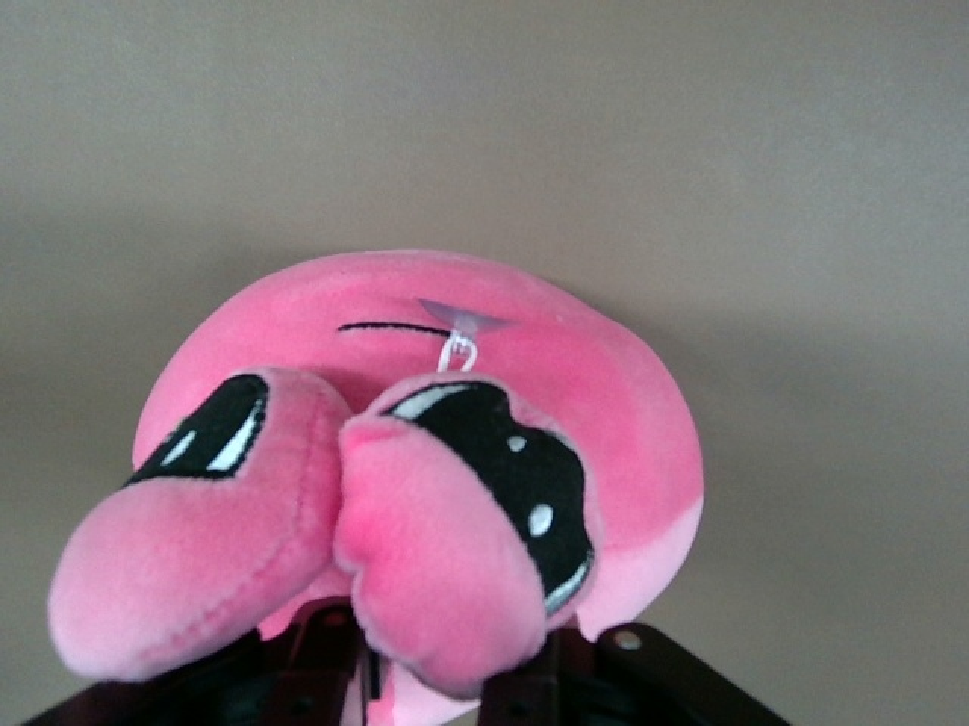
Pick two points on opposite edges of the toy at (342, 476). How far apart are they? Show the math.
True span ≈ 24.6 cm
Edges: (135, 443), (694, 533)
Span in the image = √((694 - 135)² + (533 - 443)²) = 566 px
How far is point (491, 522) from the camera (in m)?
0.121
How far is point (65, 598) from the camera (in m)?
0.100
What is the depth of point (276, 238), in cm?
24.6
